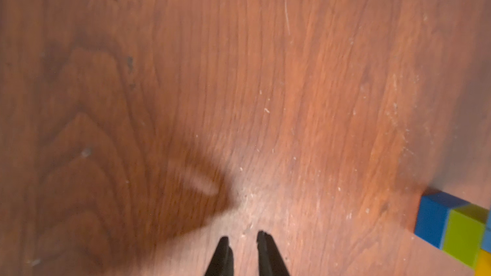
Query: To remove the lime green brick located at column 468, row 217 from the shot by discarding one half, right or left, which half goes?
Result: Right.
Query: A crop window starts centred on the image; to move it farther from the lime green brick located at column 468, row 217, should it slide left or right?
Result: Left.
